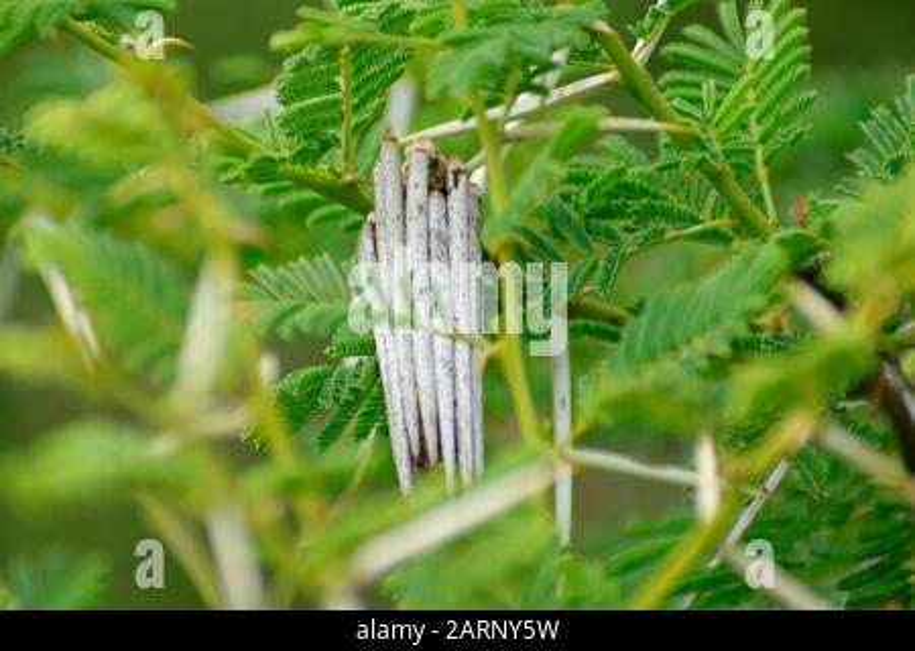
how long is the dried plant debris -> ~4.4 cm
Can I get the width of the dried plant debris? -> ~1.4 cm
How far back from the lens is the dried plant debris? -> ~32.3 cm
